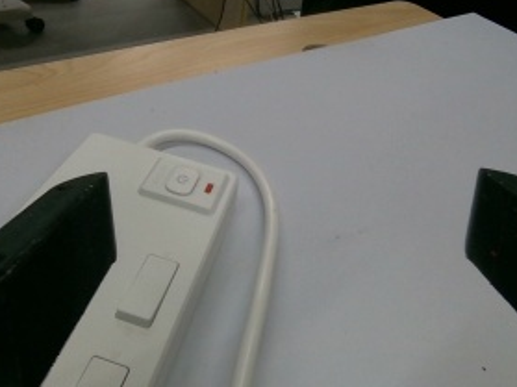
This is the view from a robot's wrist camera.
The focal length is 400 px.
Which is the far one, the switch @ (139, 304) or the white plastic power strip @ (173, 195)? white plastic power strip
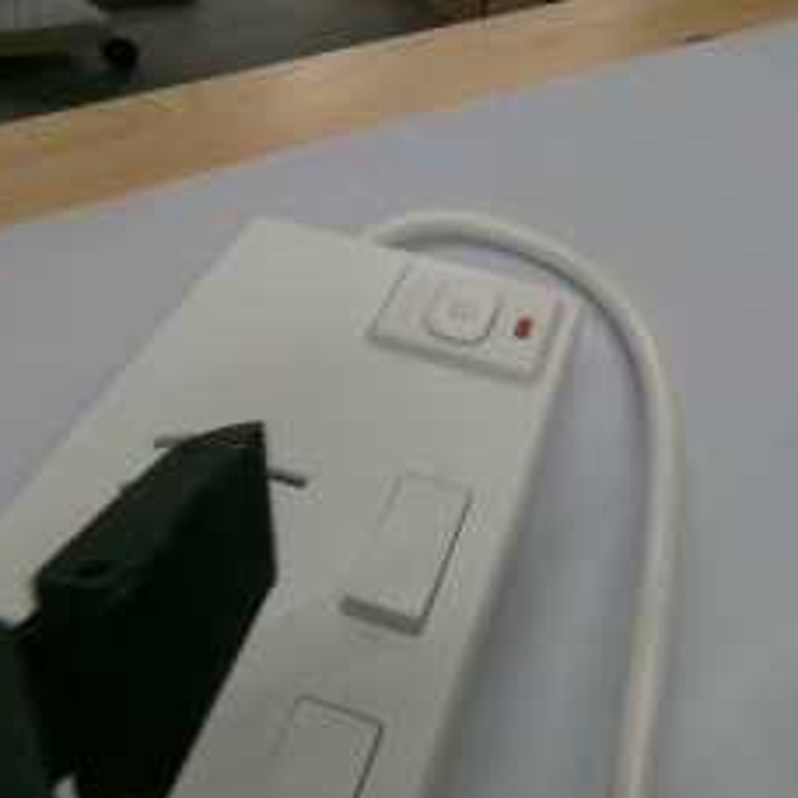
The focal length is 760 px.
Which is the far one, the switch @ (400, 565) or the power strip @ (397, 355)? power strip
